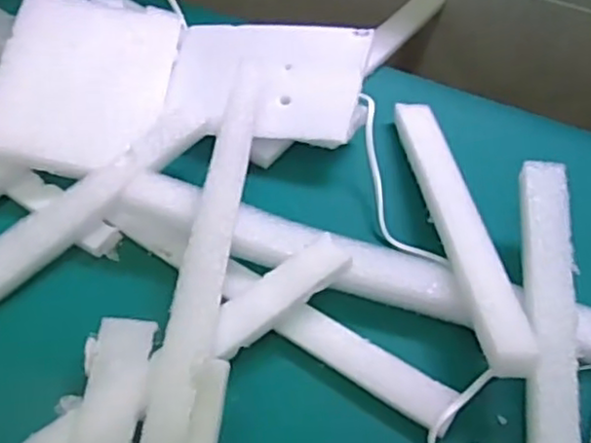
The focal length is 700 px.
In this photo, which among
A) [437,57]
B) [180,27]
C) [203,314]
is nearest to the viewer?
[203,314]

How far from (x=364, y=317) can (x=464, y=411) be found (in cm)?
9.3

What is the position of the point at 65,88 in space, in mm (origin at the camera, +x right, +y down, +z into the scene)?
(-192, -112, 581)

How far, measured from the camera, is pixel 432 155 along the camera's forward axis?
588 millimetres

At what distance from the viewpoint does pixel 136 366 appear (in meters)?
0.441

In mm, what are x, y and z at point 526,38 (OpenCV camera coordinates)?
(258, -205, 790)

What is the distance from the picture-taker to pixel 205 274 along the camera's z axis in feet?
1.495

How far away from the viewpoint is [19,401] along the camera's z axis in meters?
0.464

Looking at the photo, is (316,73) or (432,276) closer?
(432,276)

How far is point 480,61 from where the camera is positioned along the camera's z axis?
2.722ft

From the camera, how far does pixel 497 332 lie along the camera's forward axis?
442 millimetres

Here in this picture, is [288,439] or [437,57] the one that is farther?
[437,57]

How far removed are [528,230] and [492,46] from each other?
374mm

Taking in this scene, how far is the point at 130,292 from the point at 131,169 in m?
0.093

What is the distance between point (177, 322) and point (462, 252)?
0.671 ft

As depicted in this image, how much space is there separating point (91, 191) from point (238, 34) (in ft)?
0.778

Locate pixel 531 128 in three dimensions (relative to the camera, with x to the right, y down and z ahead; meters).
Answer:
(0.229, -0.091, 0.687)

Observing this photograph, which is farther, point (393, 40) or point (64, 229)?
point (393, 40)

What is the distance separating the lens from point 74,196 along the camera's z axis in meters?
0.516

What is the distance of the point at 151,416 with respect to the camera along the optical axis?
0.411 m

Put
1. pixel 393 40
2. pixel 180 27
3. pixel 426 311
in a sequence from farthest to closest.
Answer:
1. pixel 393 40
2. pixel 180 27
3. pixel 426 311

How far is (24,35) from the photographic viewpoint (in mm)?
595

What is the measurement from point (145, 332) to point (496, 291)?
0.765 feet
